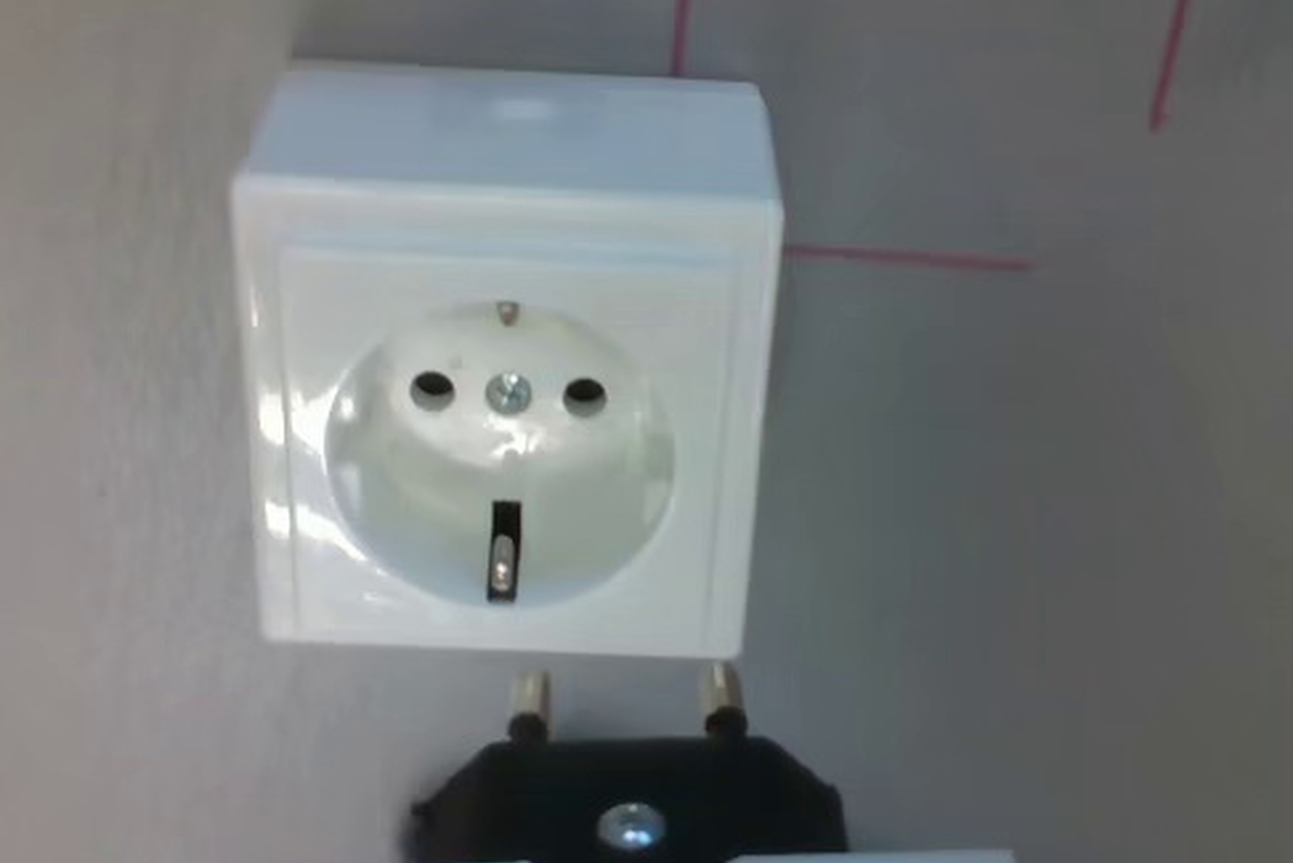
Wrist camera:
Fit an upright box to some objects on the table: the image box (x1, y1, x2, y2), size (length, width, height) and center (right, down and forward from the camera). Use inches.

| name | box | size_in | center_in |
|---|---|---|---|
| white power socket | [234, 64, 783, 659] | [2.4, 2.3, 2.0] | [-0.7, -0.5, 8.0] |

